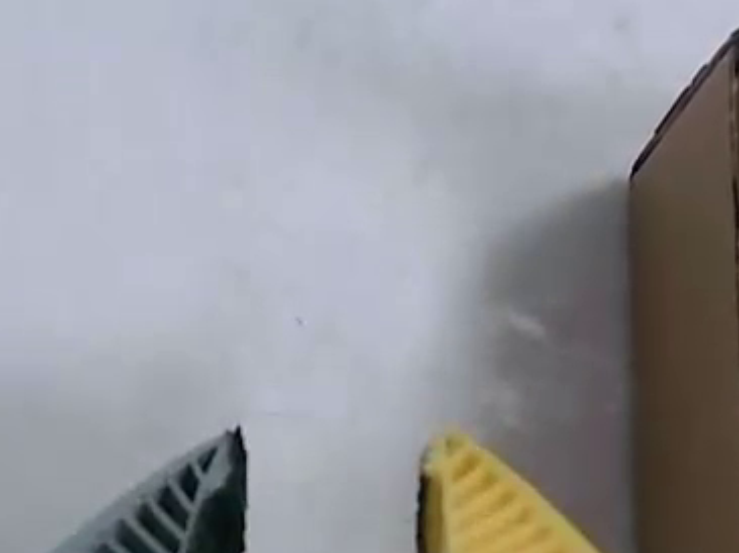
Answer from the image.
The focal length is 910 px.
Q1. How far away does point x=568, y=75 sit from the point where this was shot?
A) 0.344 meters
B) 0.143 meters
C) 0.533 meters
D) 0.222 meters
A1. D

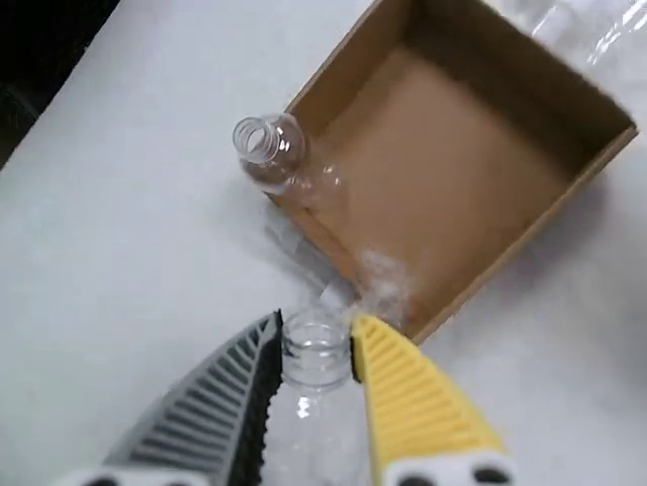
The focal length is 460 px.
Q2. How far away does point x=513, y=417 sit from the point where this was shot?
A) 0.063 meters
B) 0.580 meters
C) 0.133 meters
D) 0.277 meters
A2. D

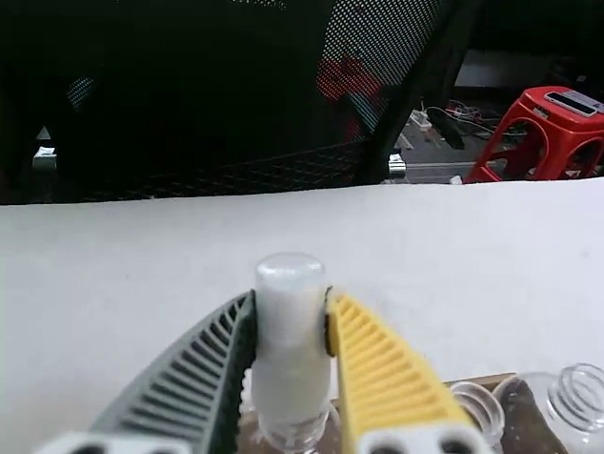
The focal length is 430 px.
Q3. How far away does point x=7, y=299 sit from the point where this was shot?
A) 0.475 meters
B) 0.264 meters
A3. B

